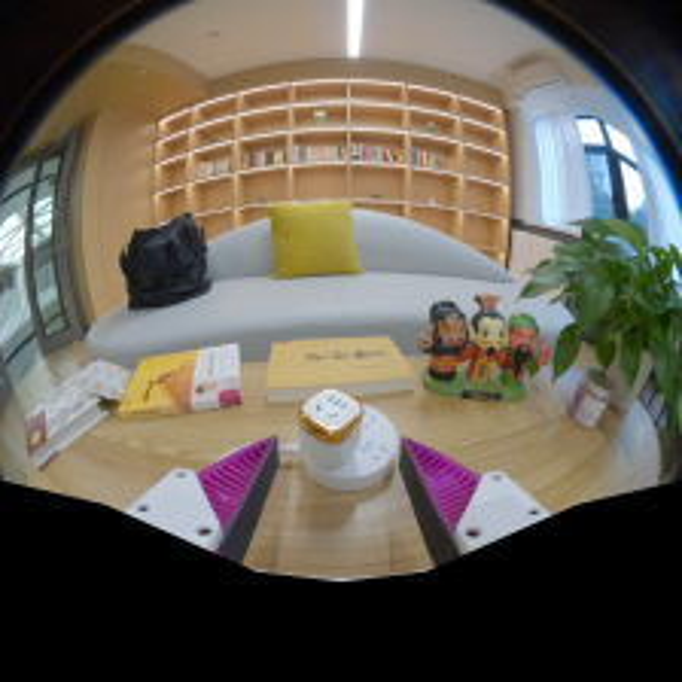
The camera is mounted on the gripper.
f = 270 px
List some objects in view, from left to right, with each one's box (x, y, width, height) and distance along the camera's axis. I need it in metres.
light gray sofa: [85, 210, 487, 158]; 1.223 m
black leather bag: [119, 213, 91, 98]; 0.762 m
yellow hardcover book: [119, 344, 125, 73]; 0.350 m
wooden bookshelf: [155, 79, 357, 186]; 2.147 m
yellow hardcover book: [265, 338, 149, 64]; 0.378 m
yellow pillow: [268, 201, 94, 76]; 1.102 m
round white power strip: [301, 405, 98, 85]; 0.227 m
colorful figurine: [417, 301, 52, 80]; 0.330 m
colorful figurine: [457, 295, 51, 89]; 0.320 m
colorful figurine: [502, 314, 49, 70]; 0.311 m

